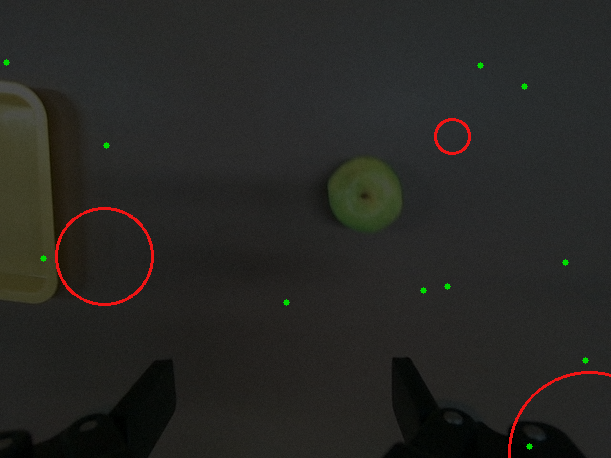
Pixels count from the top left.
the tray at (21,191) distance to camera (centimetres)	45.4
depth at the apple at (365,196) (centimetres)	35.3
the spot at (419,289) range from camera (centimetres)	44.3
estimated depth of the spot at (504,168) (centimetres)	40.3
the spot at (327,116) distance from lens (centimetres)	40.7
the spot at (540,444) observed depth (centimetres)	9.0
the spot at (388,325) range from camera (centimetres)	45.7
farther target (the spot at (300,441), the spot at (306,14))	spot at (300,441)
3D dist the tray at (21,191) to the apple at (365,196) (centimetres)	42.3
